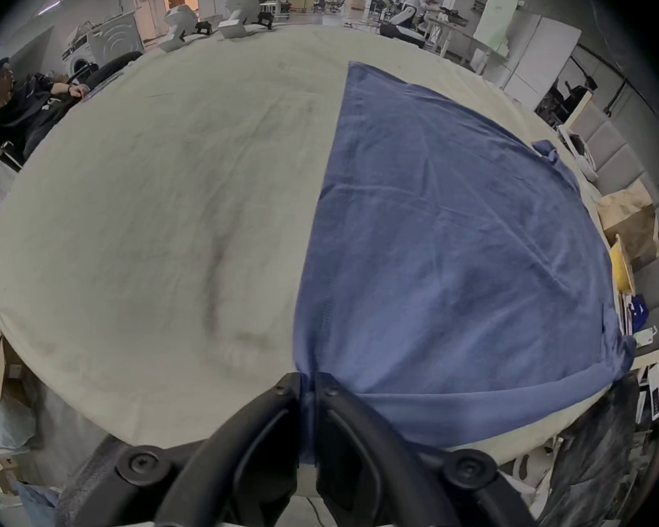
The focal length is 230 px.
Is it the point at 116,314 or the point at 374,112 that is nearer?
the point at 116,314

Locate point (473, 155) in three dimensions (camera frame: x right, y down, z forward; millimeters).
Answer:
(180, -135, 224)

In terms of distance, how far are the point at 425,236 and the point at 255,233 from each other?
121mm

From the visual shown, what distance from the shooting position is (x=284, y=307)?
0.121m

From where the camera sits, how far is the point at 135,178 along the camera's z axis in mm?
141

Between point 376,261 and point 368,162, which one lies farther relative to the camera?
point 368,162

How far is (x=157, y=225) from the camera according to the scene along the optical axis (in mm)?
127

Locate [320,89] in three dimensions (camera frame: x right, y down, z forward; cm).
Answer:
(-0.5, -22.1, 23.2)

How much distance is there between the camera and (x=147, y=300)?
0.107 metres

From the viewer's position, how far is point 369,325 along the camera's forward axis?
127 mm

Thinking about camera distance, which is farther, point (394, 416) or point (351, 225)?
point (351, 225)

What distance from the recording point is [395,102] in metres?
0.237

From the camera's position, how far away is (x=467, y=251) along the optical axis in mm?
163

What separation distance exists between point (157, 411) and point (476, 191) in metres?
0.319

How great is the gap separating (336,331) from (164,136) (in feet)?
0.802

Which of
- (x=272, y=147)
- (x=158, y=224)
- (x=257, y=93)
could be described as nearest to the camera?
(x=158, y=224)

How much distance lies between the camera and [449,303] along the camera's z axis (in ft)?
0.460

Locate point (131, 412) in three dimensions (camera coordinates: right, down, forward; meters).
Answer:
(-0.115, 0.087, 0.077)

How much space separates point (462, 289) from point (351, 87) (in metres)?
0.284

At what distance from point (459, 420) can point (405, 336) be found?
76 mm

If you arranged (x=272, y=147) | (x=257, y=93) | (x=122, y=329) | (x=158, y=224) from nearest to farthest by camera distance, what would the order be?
(x=122, y=329) → (x=158, y=224) → (x=272, y=147) → (x=257, y=93)

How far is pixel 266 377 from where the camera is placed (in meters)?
0.103

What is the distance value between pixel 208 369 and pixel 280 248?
0.269ft
